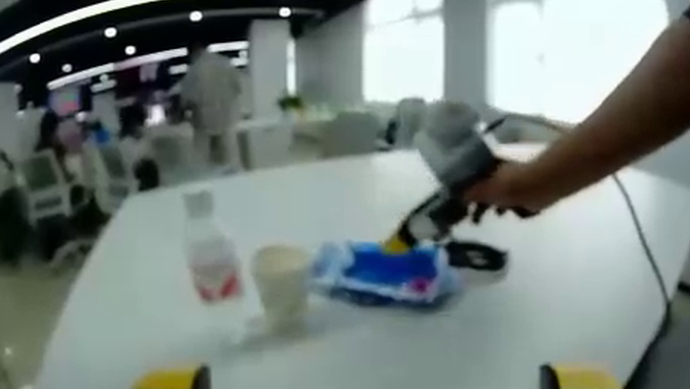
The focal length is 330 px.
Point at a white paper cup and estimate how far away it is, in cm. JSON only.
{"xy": [282, 265], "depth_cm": 33.8}
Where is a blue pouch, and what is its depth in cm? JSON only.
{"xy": [352, 271], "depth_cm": 45.0}
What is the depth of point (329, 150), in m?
1.861
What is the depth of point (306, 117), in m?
3.320
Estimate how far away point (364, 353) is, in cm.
32.8
